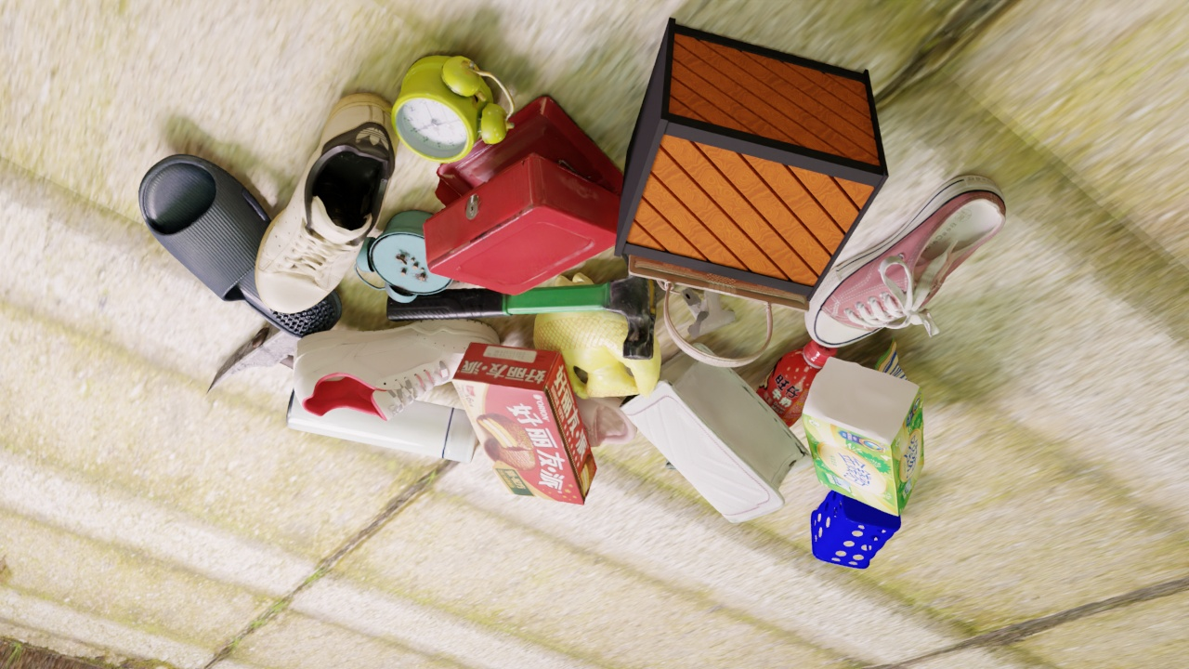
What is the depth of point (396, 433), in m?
1.023
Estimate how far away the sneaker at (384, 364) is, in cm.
98.0
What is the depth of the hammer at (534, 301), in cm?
90.4
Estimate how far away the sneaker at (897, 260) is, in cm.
82.8
